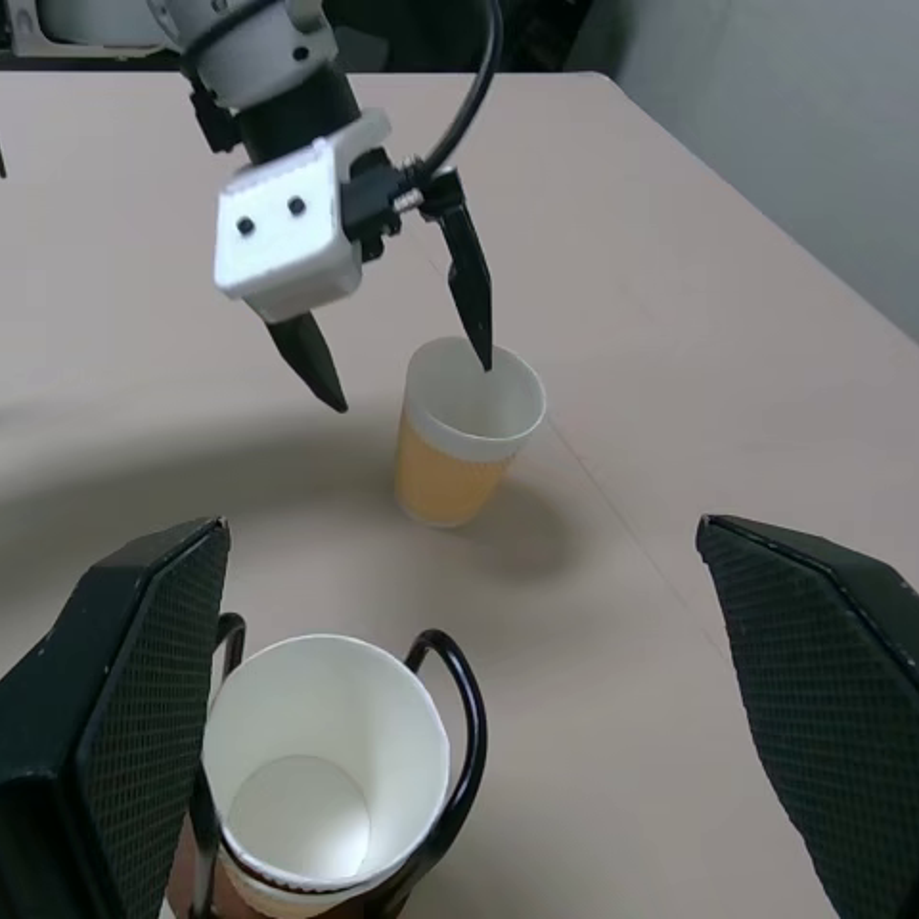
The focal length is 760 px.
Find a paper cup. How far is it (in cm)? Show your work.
Position in the image: (435, 473)
Endpoints: (400, 425), (523, 442)
Span in the image = √((523 − 400)² + (442 − 425)²) = 124 px
True span ≈ 6.2 cm
Distance = focal length × true span / span in the image = 760 × 6.2 / 124 = 38.0 cm
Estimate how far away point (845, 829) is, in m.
0.072
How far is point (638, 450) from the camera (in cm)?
49.3
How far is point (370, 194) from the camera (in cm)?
23.9
